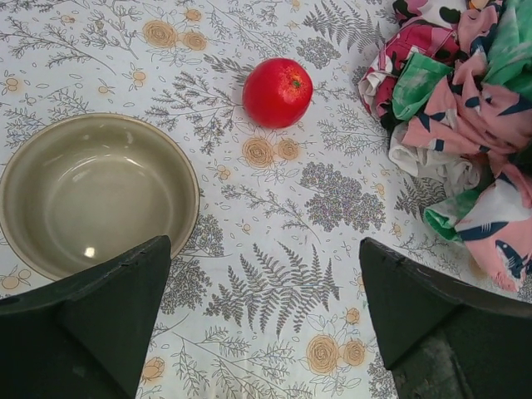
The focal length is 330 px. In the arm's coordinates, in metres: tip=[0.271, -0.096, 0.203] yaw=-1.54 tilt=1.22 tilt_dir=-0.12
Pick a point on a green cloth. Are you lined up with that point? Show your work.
Green cloth: pixel (421, 74)
Going straight down, the gripper lands at: (193, 278)
Error right in the image ≈ 0.282 m
Error up in the image ≈ 0.285 m
Image right, in the arm's axes = (cos(yaw), sin(yaw)) = (cos(-1.54), sin(-1.54)) = (0.031, -1.000)
Image up, in the arm's axes = (-sin(yaw), cos(yaw)) = (1.000, 0.031)
Move = error right × image right + error up × image up = 0.282 × (0.031, -1.000) + 0.285 × (1.000, 0.031) = (0.294, -0.273) m
Target = tip + move = (0.271, -0.096) + (0.294, -0.273) = (0.565, -0.369) m
Length of the move = √(0.294² + (-0.273)²) = 0.401 m
Lined up (within 0.02 m)? 0.401 ≥ 0.02, so no
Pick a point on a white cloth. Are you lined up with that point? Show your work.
White cloth: pixel (459, 174)
Going straight down, the gripper lands at: (193, 278)
Error right in the image ≈ 0.343 m
Error up in the image ≈ 0.150 m
Image right, in the arm's axes = (cos(yaw), sin(yaw)) = (cos(-1.54), sin(-1.54)) = (0.031, -1.000)
Image up, in the arm's axes = (-sin(yaw), cos(yaw)) = (1.000, 0.031)
Move = error right × image right + error up × image up = 0.343 × (0.031, -1.000) + 0.150 × (1.000, 0.031) = (0.161, -0.338) m
Target = tip + move = (0.271, -0.096) + (0.161, -0.338) = (0.432, -0.434) m
Length of the move = √(0.161² + (-0.338)²) = 0.374 m
Lined up (within 0.02 m)? 0.374 ≥ 0.02, so no
